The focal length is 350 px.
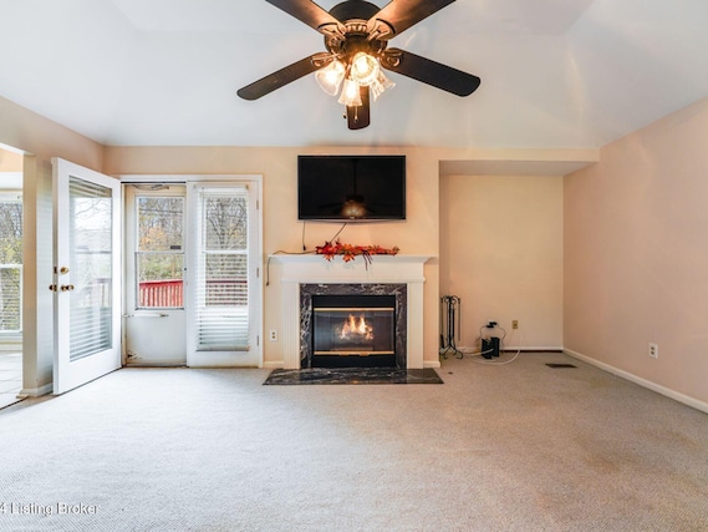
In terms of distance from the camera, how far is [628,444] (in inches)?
90.1

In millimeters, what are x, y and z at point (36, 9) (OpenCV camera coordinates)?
(-2155, -1744, 2420)

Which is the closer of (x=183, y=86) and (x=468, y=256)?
(x=183, y=86)

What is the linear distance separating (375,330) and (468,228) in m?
1.92

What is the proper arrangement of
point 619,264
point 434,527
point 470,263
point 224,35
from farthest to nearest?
point 470,263, point 619,264, point 224,35, point 434,527

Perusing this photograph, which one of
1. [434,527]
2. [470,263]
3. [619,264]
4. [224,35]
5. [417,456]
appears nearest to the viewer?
[434,527]

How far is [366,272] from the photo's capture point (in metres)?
3.93

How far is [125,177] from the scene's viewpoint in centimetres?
403

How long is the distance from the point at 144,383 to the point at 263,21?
350cm

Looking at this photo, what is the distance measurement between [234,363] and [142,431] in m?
1.52

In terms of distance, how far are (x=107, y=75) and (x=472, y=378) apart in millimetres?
4473

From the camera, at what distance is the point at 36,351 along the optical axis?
3188mm

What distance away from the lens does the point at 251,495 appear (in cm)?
183

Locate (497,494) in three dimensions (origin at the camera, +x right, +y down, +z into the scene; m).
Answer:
(0.75, 1.18, 1.81)

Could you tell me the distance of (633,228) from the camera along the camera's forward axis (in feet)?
11.5

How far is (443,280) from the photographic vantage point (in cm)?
471

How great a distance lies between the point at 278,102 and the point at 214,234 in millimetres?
1623

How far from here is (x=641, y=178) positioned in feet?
11.2

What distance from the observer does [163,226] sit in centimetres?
420

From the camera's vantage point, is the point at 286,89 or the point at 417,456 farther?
the point at 286,89

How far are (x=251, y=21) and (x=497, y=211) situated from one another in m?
3.55

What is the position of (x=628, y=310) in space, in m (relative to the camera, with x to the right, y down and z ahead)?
(2.84, 0.46, 3.56)
